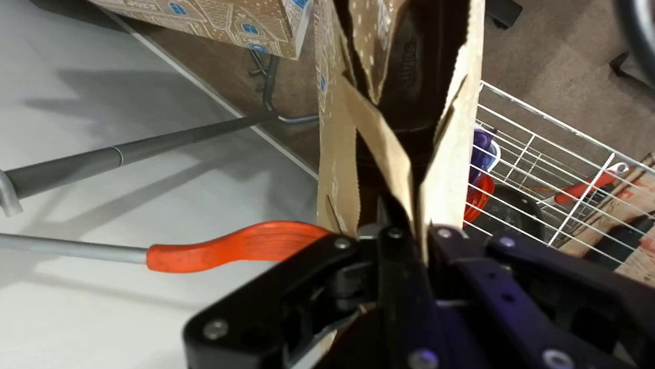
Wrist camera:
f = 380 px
Am I right that the spot at (641, 289) is closer to the camera than the spot at (64, 132), or not?
Answer:
yes
Which is at less depth: the spot at (285, 150) or the spot at (276, 197)?
Answer:
Between the spot at (285, 150) and the spot at (276, 197), the one that comes first in depth is the spot at (276, 197).
How far back from the lens is the spot at (642, 263)? No need to be exact.
Answer:
The camera depth at the spot at (642, 263) is 92 cm.
